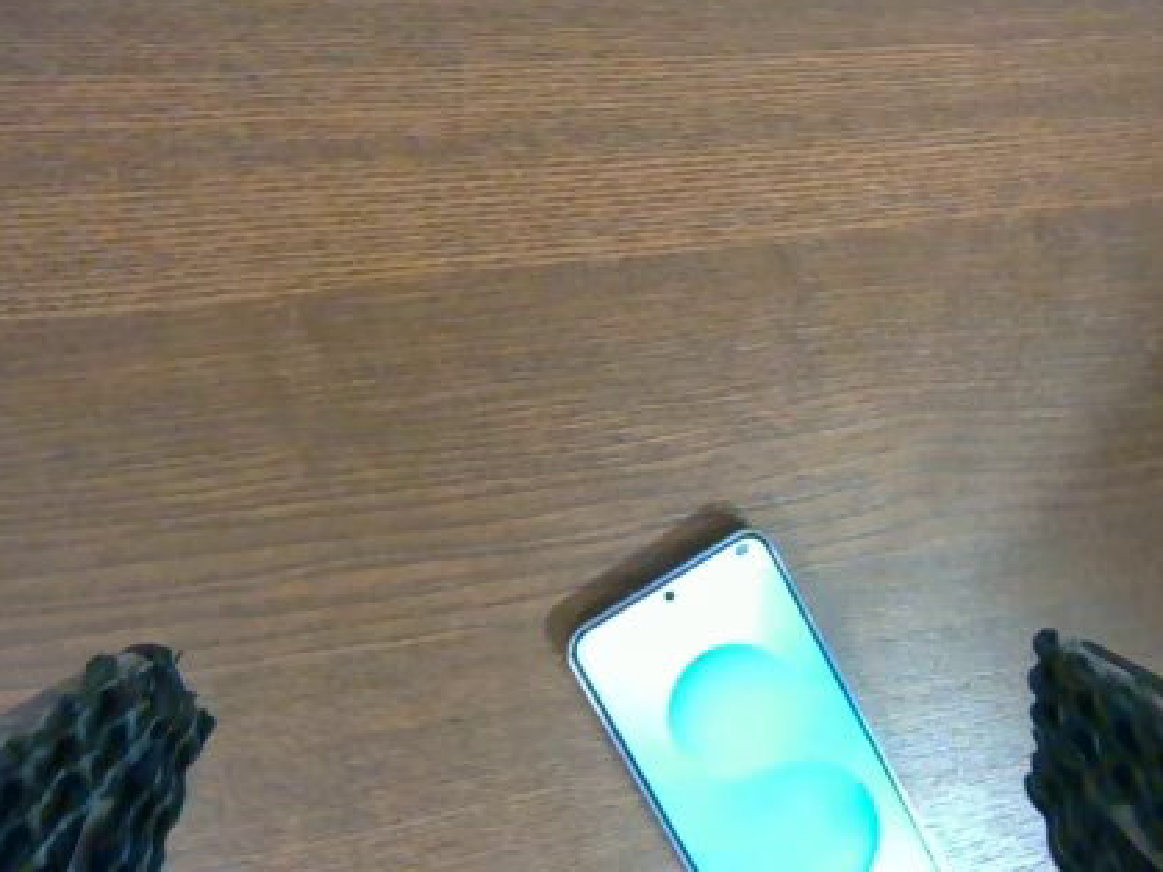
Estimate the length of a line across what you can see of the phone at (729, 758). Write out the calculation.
Physical size ≈ 6.9 cm
Endpoints: (650, 801), (848, 695)
Size in pixels = √((848 − 650)² + (801 − 695)²) = 225 px
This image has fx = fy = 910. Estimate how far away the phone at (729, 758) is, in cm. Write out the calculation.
Distance from the camera = focal length × physical size ÷ size in pixels = 910 × 6.9 ÷ 225 = 27.9 cm
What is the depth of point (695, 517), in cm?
27.9
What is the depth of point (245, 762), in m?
0.25
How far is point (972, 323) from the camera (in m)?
0.30
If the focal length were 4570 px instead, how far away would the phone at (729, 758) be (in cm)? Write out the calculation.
Distance from the camera = focal length × physical size ÷ size in pixels = 4570 × 6.9 ÷ 225 = 140.1 cm
